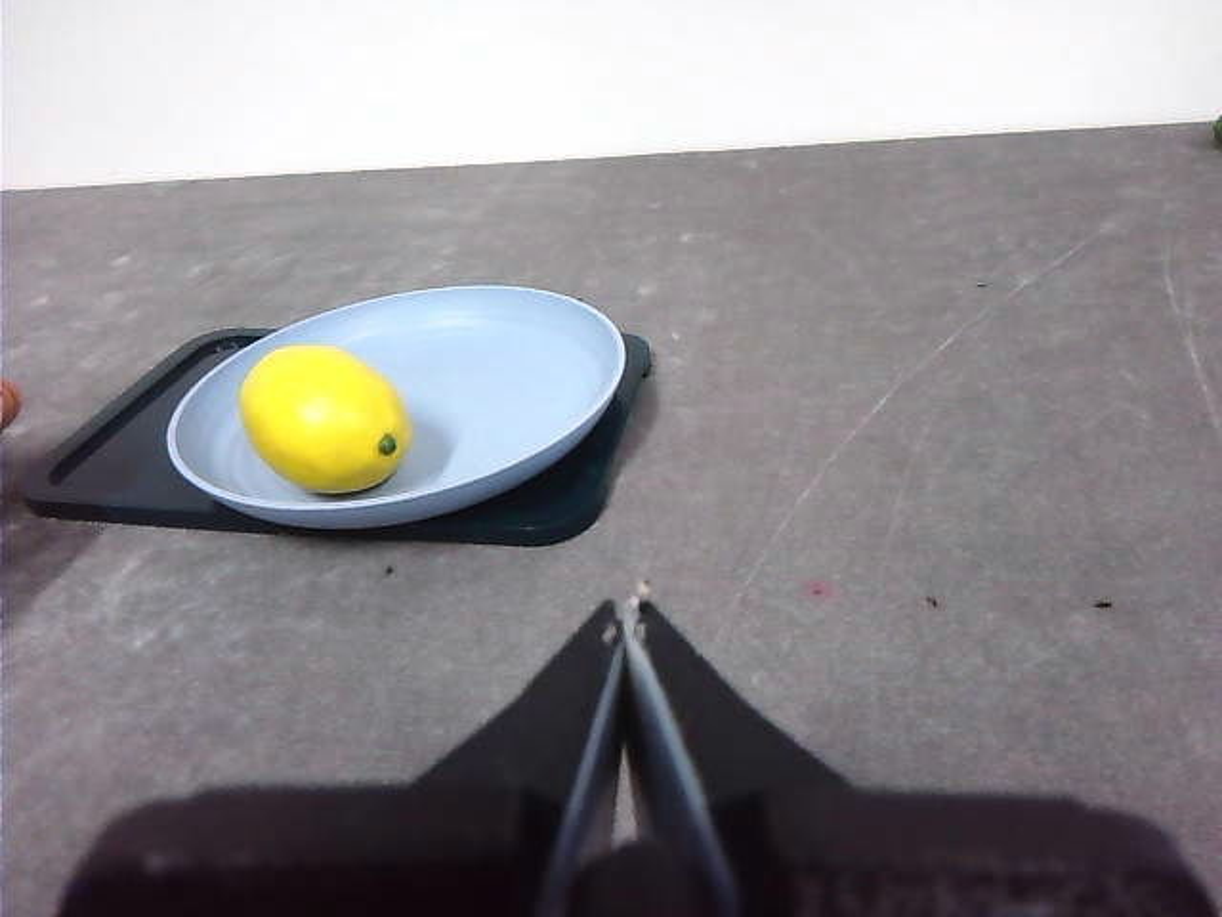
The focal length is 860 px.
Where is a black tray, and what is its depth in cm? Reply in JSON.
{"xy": [111, 472], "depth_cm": 39.9}
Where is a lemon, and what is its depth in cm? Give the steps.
Pixel: (325, 419)
Opposite edges: (250, 370), (394, 467)
Size in pixels = sqrt((394 - 250)^2 + (467 - 370)^2) = 174 px
Physical size ≈ 6.9 cm
Depth = focal length * physical size / size in pixels = 860 * 6.9 / 174 = 34.1 cm
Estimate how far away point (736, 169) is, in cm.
69.0
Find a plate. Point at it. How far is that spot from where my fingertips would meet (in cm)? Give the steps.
Where the fingertips would meet: pixel (633, 662), depth ≈ 12.3 cm
Plate: pixel (506, 373), depth ≈ 42.4 cm
Ahead = object depth - fingertip depth = 42.4 - 12.3 = 30.1 cm
Right of the fingertips ≈ -6.0 cm
Down from the fingertips ≈ -7.0 cm
Total distance = sqrt(ahead^2 + right^2 + down^2) = sqrt(30.1^2 + (-6.0)^2 + (-7.0)^2) = 31.5 cm
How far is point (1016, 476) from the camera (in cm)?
33.8
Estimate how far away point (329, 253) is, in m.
0.623
